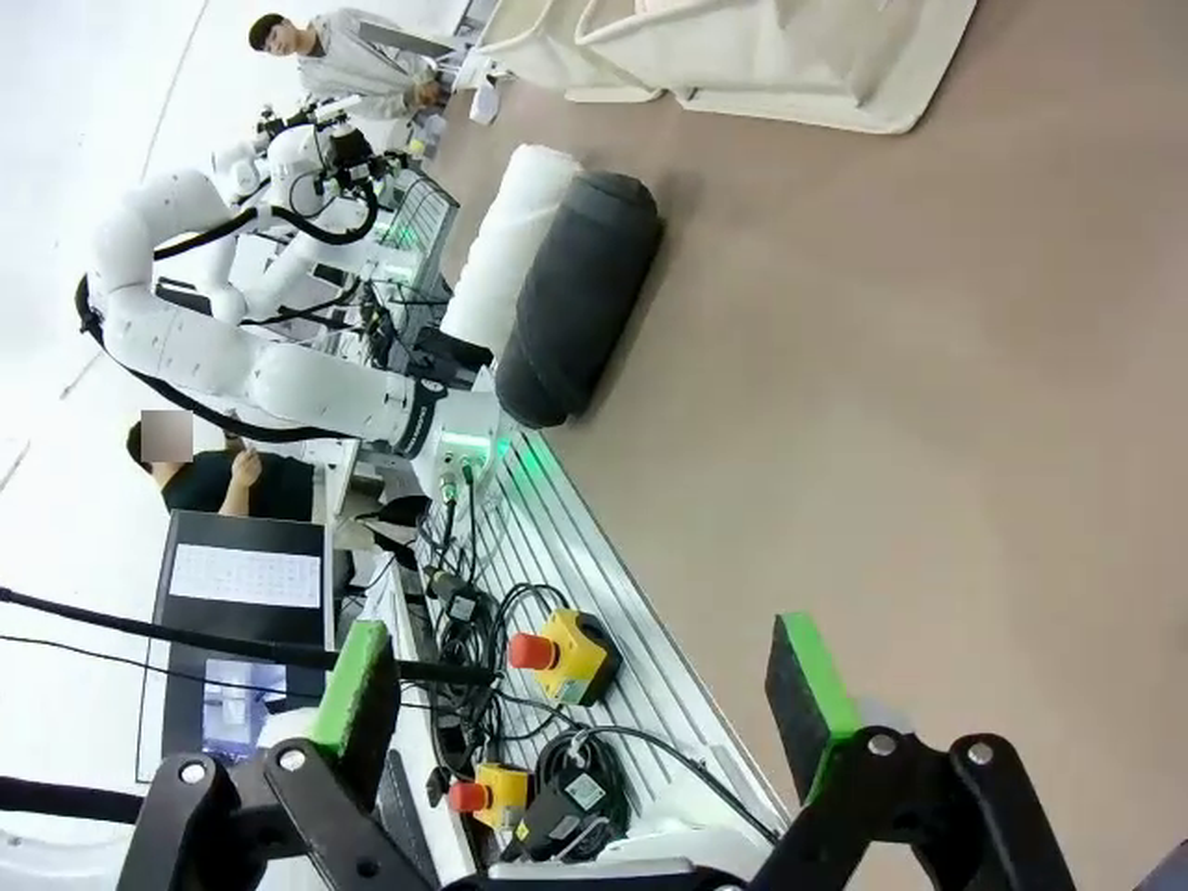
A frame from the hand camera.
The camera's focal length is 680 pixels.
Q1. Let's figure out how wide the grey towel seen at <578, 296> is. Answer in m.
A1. The real-world width of the grey towel seen at <578, 296> is close to 0.087 m.

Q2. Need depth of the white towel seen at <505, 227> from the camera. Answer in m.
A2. Along the camera's viewing axis, the white towel seen at <505, 227> is 0.632 m out.

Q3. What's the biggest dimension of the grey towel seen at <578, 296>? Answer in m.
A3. In the real world, the longest dimension of the grey towel seen at <578, 296> is about 0.210 m.

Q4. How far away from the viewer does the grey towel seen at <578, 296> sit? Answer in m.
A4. The depth of the grey towel seen at <578, 296> is 0.494 m.

